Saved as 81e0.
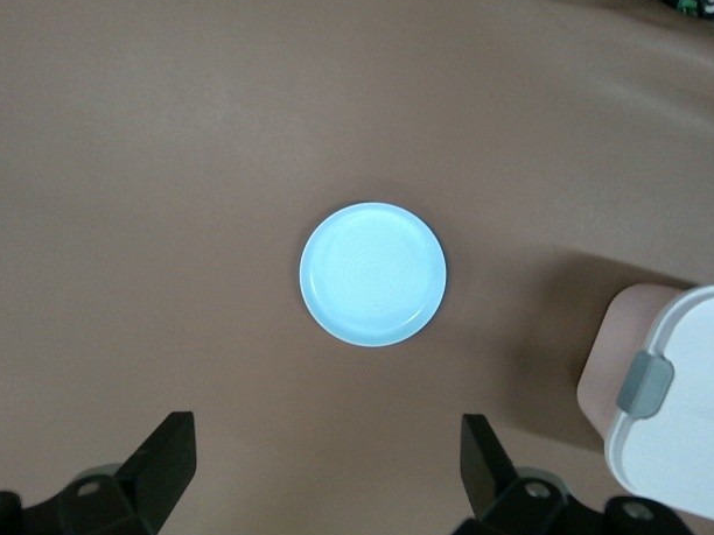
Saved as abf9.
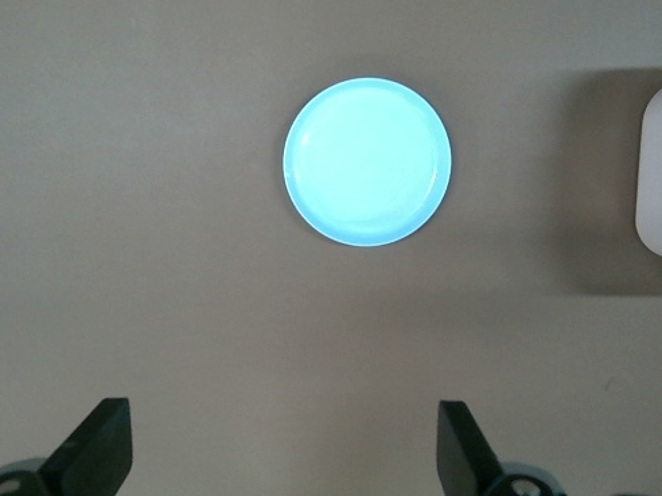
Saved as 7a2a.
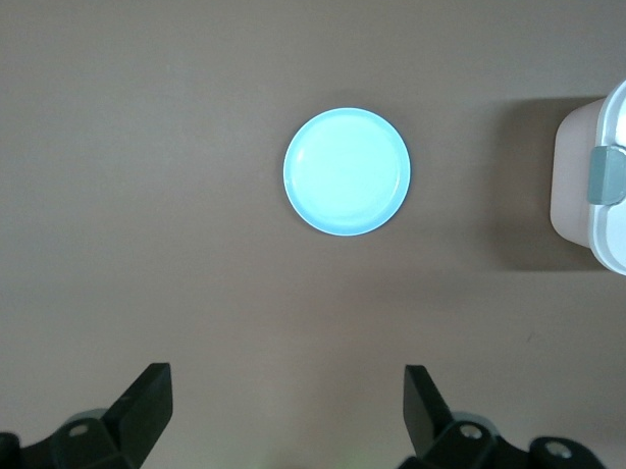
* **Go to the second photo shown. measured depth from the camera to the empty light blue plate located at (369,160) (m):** 0.589
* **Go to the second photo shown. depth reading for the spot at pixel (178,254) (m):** 0.614
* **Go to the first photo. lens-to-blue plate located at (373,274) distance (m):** 0.588
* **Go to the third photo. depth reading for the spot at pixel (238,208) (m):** 0.613
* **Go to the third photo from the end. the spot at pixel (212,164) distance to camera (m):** 0.579
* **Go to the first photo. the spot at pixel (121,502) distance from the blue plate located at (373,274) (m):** 0.497
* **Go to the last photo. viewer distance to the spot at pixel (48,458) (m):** 0.099
